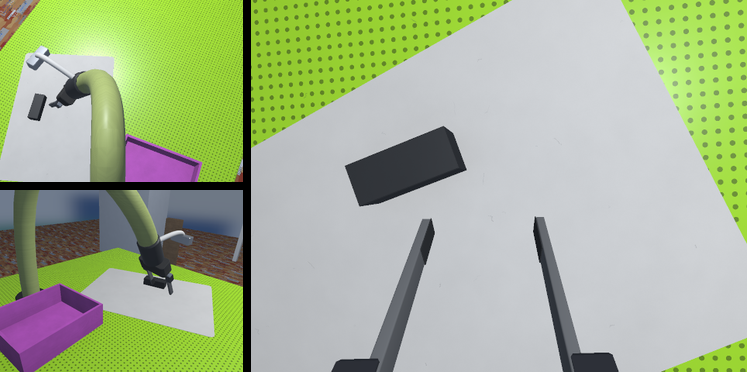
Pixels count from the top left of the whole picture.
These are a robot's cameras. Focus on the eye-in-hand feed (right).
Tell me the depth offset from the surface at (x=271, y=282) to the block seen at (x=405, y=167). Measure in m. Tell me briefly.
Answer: Something like -0.038 meters.
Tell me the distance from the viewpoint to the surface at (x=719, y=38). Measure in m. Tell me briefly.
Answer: Its depth is about 0.164 meters.
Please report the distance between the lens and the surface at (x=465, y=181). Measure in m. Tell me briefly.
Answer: Its depth is about 0.180 meters.
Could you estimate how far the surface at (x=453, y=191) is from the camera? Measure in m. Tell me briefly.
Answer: 0.181 meters or so.
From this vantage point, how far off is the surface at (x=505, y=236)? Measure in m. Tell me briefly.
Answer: I'd say 0.178 meters.
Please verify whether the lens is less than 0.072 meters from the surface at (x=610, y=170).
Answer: No.
